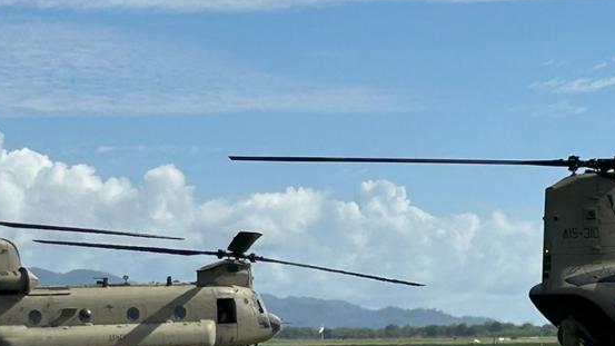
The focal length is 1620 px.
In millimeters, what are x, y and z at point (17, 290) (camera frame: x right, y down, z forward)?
(-11872, 4821, 67560)

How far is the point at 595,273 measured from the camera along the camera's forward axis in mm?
42539

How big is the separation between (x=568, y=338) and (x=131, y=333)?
3149 centimetres

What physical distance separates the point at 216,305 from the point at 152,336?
3.32 m

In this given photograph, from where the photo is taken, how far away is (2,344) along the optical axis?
2667 inches

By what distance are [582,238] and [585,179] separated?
1575 millimetres

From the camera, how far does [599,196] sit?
4262cm

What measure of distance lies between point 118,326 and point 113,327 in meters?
0.21

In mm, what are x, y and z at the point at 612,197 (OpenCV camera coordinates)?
(8082, 657, 42601)

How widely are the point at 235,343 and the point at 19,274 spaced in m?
10.6

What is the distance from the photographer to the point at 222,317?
72.3 m

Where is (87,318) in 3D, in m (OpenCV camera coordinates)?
(-9.34, 6.19, 69.94)

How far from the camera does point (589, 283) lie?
4228cm

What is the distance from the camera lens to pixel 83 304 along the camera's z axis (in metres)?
70.0

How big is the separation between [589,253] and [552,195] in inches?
73.4

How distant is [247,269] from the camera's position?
73516mm

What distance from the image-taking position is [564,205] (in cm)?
4297

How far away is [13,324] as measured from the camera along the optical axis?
223 feet
